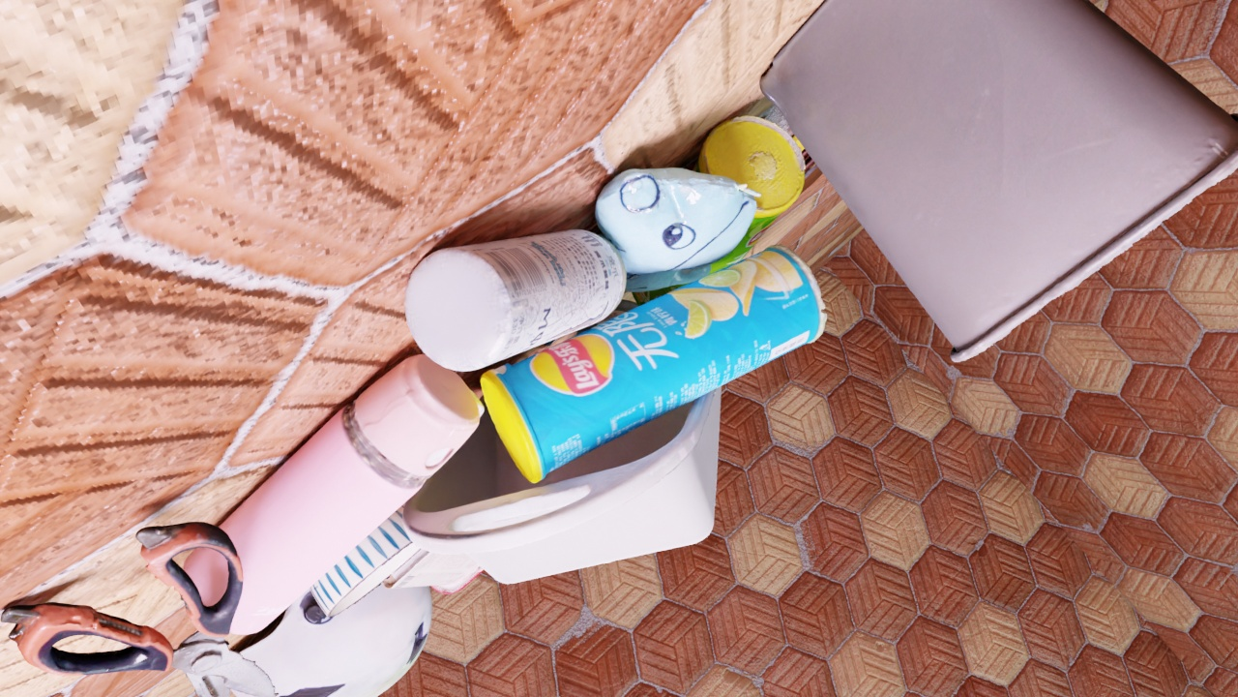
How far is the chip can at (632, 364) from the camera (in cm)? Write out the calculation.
Opposite edges: (496, 431), (813, 274)
True span across the view: about 22.0 cm
Span in pixels = sqrt((813 - 496)^2 + (431 - 274)^2) = 354 px
Focal length: about 890 px
Depth = focal length * true span / span in pixels = 890 * 22.0 / 354 = 55.3 cm
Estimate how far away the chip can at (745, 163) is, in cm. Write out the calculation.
Opposite edges: (744, 116), (642, 303)
True span across the view: about 16.2 cm
Span in pixels = sqrt((744 - 642)^2 + (303 - 116)^2) = 213 px
Depth = focal length * true span / span in pixels = 890 * 16.2 / 213 = 67.7 cm
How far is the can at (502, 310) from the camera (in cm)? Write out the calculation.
Opposite edges: (405, 317), (625, 283)
True span across the view: about 11.8 cm
Span in pixels = sqrt((625 - 405)^2 + (317 - 283)^2) = 223 px
Depth = focal length * true span / span in pixels = 890 * 11.8 / 223 = 47.1 cm
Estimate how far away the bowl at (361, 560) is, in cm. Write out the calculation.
Opposite edges: (320, 608), (406, 531)
True span across the view: about 10.1 cm
Span in pixels = sqrt((406 - 320)^2 + (608 - 531)^2) = 115 px
Depth = focal length * true span / span in pixels = 890 * 10.1 / 115 = 78.2 cm
